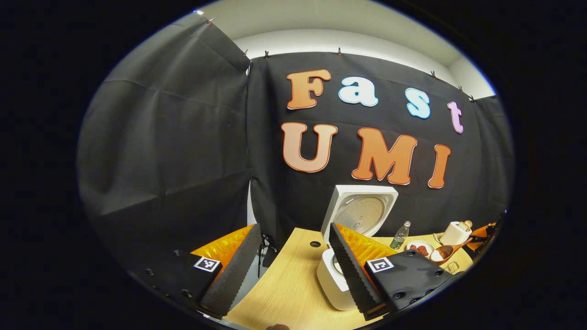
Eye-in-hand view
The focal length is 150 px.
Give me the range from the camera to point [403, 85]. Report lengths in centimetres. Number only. 57
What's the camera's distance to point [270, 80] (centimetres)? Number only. 86
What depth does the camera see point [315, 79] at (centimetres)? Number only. 75
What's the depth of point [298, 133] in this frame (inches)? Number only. 33
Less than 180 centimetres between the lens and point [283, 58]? yes
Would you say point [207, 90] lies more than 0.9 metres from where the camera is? no
